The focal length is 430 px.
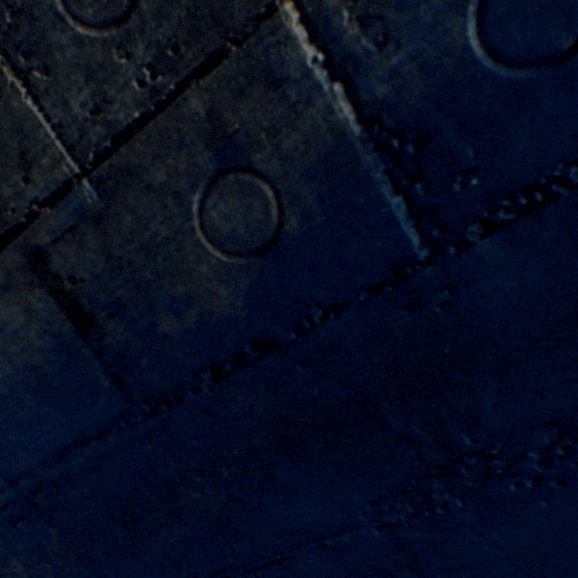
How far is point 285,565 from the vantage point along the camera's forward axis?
27.3 inches

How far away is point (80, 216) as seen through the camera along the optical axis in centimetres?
61

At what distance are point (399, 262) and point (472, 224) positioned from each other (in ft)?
0.30

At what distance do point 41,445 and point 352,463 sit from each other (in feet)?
1.77

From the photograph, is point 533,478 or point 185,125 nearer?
point 185,125

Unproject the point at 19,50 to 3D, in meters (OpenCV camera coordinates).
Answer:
(-0.35, -0.31, 0.57)

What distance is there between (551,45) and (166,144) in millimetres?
435

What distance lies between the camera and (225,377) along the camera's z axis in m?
0.63

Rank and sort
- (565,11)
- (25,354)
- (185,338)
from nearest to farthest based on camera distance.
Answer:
(565,11)
(185,338)
(25,354)

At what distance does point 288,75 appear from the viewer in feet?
1.77

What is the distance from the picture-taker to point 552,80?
513 millimetres

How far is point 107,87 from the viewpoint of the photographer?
57 centimetres

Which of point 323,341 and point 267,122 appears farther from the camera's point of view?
point 323,341

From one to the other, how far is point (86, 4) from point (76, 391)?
1.77ft

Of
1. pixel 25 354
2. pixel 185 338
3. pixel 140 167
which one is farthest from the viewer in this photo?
pixel 25 354

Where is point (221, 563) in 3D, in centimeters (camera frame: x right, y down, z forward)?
(-12, 49, 71)

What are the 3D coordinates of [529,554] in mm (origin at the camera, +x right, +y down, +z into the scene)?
(345, 387, 633)

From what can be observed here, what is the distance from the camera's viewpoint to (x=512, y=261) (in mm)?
553

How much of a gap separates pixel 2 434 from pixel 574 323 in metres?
0.90

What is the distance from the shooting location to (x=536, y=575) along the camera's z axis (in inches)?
25.2

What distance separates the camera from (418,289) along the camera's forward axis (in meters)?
0.57

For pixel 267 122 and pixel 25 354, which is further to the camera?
pixel 25 354

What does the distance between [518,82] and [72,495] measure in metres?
0.89
